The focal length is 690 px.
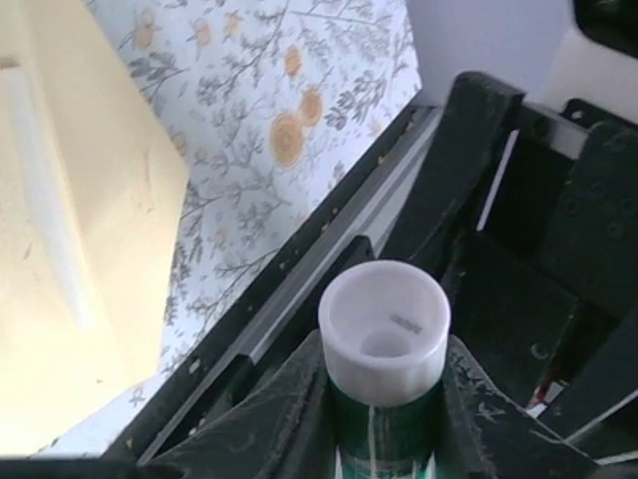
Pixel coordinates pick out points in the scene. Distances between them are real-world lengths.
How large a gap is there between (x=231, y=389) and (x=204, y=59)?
212 millimetres

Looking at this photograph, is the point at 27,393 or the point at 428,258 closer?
the point at 428,258

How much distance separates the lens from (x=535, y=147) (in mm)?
209

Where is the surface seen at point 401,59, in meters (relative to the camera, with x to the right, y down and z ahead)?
(0.079, -0.169, 0.644)

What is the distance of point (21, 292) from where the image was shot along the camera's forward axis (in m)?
0.332

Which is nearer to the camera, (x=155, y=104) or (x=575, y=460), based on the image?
(x=575, y=460)

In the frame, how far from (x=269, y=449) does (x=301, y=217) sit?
0.442 m

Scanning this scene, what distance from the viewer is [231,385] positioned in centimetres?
46.5

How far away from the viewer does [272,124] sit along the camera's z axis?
1.596 ft

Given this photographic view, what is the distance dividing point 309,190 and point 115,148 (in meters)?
0.194

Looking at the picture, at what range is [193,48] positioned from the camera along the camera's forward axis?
0.416 metres

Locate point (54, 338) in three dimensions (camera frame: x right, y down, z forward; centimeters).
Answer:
(-12.8, 4.9, 34.9)

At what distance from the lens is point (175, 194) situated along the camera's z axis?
0.374 m

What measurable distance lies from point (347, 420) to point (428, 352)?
0.021m

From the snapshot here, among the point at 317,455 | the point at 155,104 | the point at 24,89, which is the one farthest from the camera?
the point at 155,104

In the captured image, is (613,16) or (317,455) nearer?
(317,455)

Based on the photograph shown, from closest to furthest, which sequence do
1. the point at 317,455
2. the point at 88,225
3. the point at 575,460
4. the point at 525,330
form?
the point at 575,460 → the point at 317,455 → the point at 525,330 → the point at 88,225

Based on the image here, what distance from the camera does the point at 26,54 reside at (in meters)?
0.325

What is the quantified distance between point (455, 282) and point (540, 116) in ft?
0.191

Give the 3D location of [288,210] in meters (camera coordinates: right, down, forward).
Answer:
(-0.020, -0.021, 0.509)

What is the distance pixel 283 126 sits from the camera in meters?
0.496

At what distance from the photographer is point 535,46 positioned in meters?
0.641

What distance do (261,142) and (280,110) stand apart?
0.032 meters
